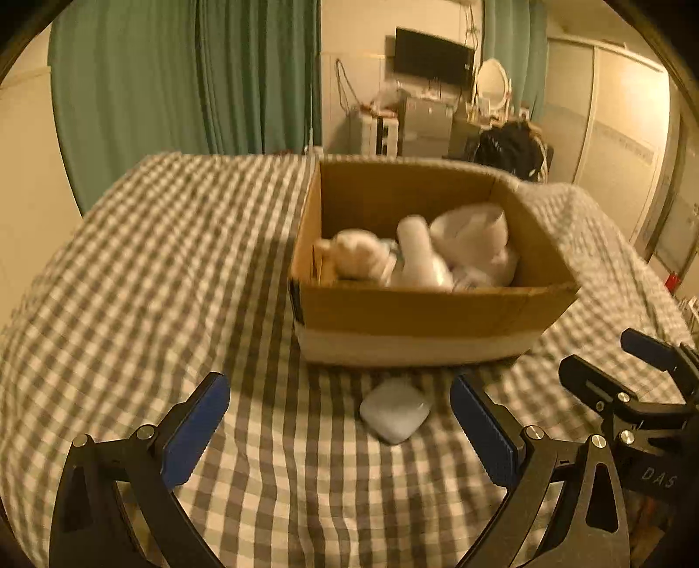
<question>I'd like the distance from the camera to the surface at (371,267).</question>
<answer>8.8 in</answer>
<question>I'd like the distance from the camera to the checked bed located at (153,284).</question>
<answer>7.7 in</answer>
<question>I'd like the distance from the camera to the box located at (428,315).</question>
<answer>6.0 in</answer>
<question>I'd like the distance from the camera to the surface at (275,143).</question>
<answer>77.4 in</answer>
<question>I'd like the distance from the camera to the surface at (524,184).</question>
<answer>16.5 in</answer>
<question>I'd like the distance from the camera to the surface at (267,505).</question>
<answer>4.9 in</answer>
